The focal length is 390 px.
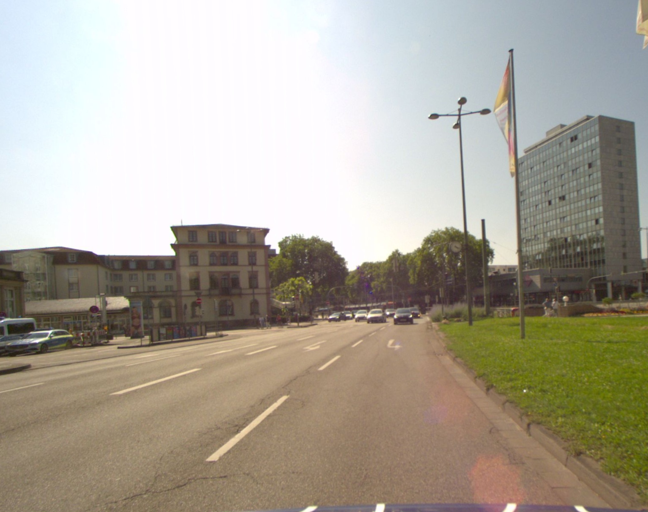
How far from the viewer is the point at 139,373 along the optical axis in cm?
1225

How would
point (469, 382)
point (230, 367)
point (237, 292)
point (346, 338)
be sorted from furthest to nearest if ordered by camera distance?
point (237, 292)
point (346, 338)
point (230, 367)
point (469, 382)

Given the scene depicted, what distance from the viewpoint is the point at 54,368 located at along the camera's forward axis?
1532 cm

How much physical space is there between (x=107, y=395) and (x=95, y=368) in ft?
22.0

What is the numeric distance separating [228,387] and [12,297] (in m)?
43.0

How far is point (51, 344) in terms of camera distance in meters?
28.1

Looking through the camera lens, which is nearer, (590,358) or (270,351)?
(590,358)

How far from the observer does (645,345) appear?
9075mm

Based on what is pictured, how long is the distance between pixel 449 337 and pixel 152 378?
38.2 feet

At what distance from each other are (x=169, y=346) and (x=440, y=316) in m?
21.0

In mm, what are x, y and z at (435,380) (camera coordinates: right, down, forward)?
(2523, 2772, 8103)

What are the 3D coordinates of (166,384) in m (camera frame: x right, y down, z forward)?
(-3.69, 3.12, 9.66)

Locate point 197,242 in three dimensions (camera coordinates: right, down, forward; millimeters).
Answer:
(-18975, -1687, 64794)

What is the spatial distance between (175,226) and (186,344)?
4132cm

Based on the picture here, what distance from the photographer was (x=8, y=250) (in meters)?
85.3

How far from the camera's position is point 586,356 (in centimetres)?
832

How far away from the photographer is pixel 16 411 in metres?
7.98

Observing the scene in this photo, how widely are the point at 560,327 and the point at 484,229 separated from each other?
17.7m

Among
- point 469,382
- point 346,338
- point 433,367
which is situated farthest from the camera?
point 346,338

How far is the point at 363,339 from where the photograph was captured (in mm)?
19756

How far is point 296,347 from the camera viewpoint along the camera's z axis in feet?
57.3

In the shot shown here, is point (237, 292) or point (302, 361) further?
point (237, 292)
